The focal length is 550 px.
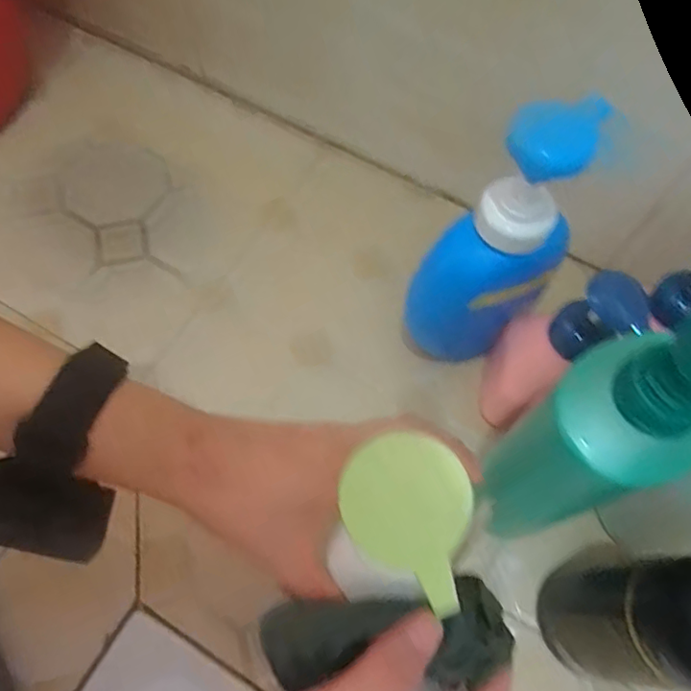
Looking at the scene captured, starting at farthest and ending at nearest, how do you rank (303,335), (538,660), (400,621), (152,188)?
1. (152,188)
2. (303,335)
3. (538,660)
4. (400,621)

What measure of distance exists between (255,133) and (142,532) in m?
0.405

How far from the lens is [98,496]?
0.264 metres

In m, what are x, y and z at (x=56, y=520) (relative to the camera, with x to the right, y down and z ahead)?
(-0.132, 0.080, 0.254)

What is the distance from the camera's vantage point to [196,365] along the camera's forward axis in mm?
444

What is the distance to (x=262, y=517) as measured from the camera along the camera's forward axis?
0.774 feet

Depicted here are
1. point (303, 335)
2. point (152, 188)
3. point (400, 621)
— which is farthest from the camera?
point (152, 188)

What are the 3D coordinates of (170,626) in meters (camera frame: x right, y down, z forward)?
(-0.118, 0.189, 0.374)

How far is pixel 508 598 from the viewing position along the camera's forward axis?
387 mm

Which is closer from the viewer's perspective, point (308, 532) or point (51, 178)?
point (308, 532)

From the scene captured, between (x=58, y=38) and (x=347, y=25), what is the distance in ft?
0.971

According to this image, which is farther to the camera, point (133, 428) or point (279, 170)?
point (279, 170)

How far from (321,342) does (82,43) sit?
41.7 cm

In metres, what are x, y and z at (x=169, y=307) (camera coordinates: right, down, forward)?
(-0.149, -0.032, 0.468)

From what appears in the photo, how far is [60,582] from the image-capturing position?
1.219ft

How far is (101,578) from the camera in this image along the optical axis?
14.90 inches

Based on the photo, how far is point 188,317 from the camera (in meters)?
0.466

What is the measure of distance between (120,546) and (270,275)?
0.805 feet

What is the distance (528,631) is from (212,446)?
0.890 feet

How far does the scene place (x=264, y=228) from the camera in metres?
0.517

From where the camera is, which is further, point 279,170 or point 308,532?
point 279,170

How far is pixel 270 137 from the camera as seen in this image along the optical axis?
57.9 cm

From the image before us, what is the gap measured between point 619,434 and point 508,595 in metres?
0.202
